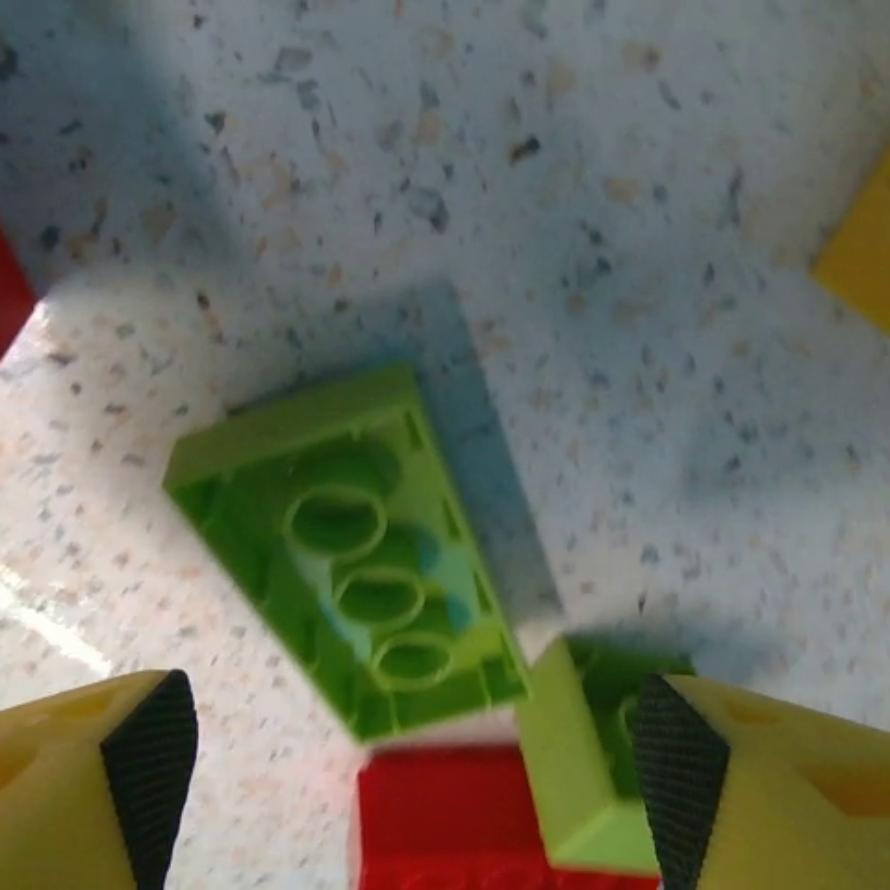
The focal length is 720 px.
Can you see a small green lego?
yes
